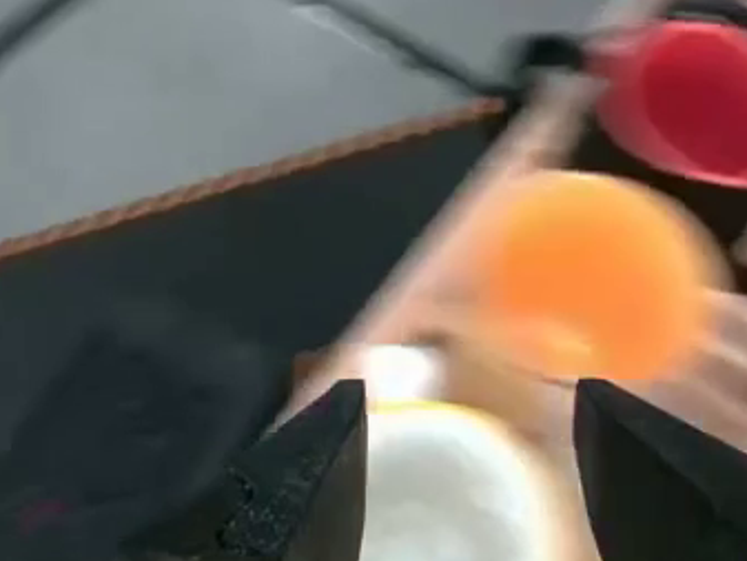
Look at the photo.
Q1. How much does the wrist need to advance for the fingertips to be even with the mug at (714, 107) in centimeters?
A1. Roughly 21.8 centimetres

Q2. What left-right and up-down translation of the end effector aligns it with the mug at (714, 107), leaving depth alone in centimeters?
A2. Right by 12.0 centimetres and up by 2.3 centimetres

